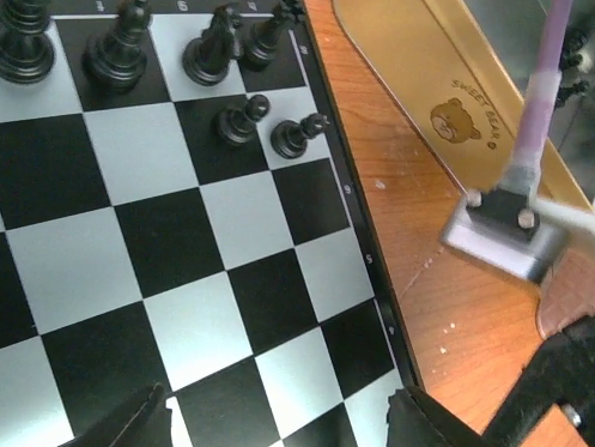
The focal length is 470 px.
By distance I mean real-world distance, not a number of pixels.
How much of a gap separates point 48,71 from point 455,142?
0.196 metres

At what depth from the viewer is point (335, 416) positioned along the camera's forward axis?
18.2 cm

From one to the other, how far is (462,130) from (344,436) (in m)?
0.162

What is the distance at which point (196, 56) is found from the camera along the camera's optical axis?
0.169 m

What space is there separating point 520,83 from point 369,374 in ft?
0.794

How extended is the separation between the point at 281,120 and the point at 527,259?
106 mm

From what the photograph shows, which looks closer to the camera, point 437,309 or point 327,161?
point 327,161

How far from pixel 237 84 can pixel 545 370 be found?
146 mm

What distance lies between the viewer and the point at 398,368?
0.673ft

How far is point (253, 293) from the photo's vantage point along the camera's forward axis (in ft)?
0.562

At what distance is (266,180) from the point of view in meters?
0.184

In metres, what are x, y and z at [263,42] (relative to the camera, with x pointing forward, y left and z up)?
(0.184, 0.013, 0.070)

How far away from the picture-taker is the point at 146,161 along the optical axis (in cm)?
15.7

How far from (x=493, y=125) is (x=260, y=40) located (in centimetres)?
12.4

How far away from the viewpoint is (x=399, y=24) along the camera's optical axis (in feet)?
0.740

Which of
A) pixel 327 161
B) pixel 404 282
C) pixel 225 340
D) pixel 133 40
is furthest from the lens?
pixel 404 282

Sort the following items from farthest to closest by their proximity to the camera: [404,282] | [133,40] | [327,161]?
1. [404,282]
2. [327,161]
3. [133,40]

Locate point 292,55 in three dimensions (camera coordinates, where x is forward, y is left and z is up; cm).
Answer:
(20.3, 0.2, 7.1)

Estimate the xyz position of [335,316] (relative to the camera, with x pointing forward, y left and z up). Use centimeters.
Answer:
(19.1, -1.5, -3.8)

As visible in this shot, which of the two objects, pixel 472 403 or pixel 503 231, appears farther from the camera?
pixel 472 403

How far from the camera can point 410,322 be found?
236 mm

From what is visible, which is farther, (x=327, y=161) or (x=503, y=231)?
(x=327, y=161)

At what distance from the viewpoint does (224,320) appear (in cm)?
16.3
